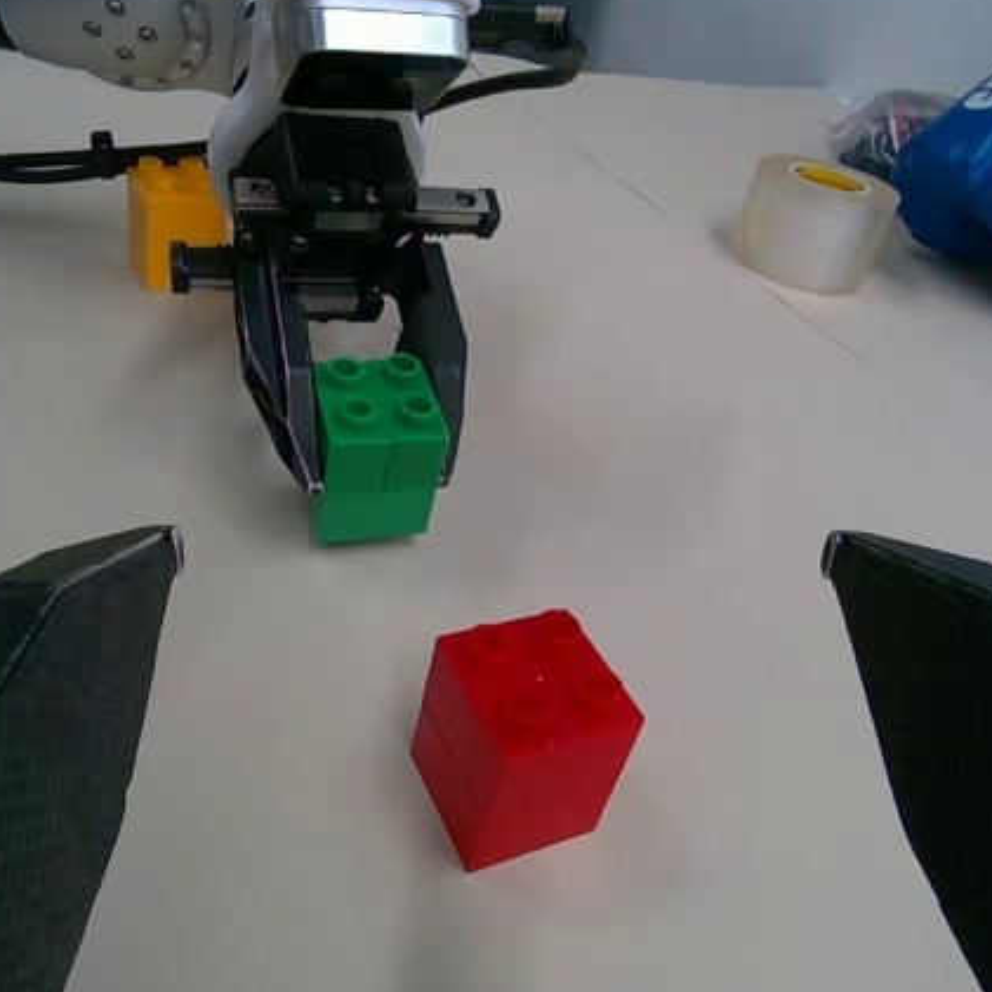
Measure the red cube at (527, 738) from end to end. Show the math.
Real size ~ 4.7 cm
Endpoints: (491, 625), (561, 841)
Apparent size = sqrt((561 - 491)**2 + (841 - 625)**2) = 227 px
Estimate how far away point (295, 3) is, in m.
0.210
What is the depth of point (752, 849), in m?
0.198
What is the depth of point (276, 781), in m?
0.193
